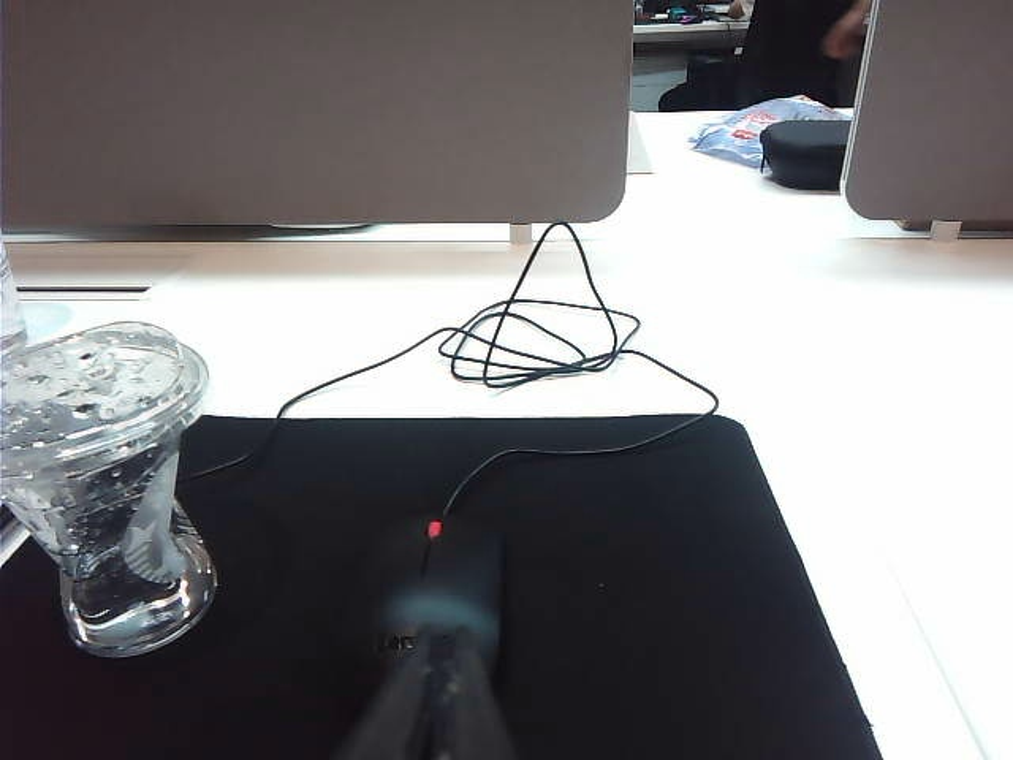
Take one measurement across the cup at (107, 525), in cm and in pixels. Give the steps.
True size ≈ 12.7 cm
Edge pixels: (98, 329), (113, 656)
Size in pixels = √((113 − 98)² + (656 − 329)²) = 327 px
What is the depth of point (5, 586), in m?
0.317
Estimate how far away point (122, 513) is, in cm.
24.6
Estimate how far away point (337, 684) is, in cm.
26.8
